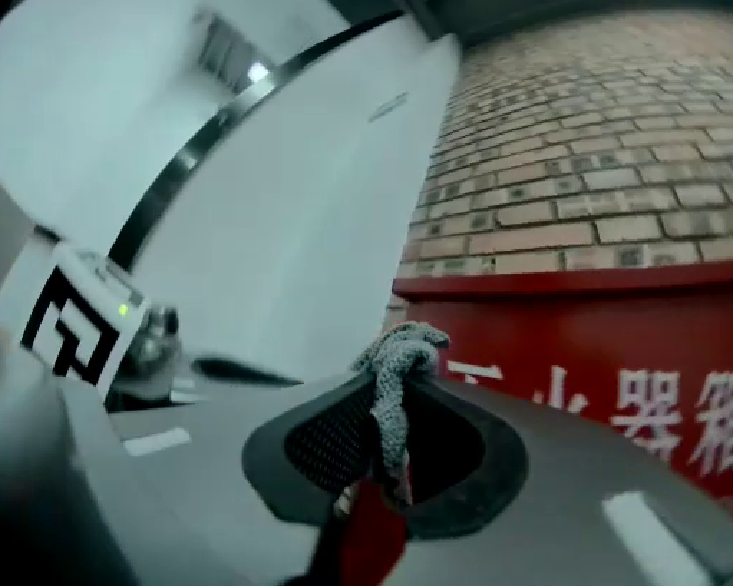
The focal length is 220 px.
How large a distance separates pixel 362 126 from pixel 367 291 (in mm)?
522

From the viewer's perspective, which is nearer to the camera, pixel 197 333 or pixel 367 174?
pixel 197 333

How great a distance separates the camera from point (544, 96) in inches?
14.80

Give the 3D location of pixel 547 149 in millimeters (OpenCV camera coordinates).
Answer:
(419, -333, 338)

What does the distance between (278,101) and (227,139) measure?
0.196 m

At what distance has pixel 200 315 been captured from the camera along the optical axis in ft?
1.281

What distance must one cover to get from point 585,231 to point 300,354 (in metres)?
0.597

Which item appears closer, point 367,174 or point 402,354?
point 402,354

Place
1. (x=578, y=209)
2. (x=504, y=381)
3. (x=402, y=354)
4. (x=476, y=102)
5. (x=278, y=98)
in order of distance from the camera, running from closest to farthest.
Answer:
(x=402, y=354) → (x=504, y=381) → (x=578, y=209) → (x=278, y=98) → (x=476, y=102)

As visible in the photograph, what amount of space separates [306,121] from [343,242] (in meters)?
0.375

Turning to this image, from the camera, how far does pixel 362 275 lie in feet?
1.690

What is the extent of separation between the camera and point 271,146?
17.97 inches

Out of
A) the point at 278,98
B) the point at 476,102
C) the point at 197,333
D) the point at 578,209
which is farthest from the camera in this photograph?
the point at 476,102

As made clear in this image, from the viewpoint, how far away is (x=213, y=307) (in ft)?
1.323

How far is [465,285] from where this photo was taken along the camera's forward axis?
6.60 inches

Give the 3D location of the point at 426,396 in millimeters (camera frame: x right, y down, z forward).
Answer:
(24, 44, 87)

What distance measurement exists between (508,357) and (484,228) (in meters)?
0.358

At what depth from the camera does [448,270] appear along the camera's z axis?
1.417 ft

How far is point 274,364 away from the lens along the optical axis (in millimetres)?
442

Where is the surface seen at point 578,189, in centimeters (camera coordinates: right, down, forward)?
(40.2, -19.0, 27.0)

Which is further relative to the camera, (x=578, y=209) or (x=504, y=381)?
(x=578, y=209)

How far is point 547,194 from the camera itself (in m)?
0.318

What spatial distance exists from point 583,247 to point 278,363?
61.2cm
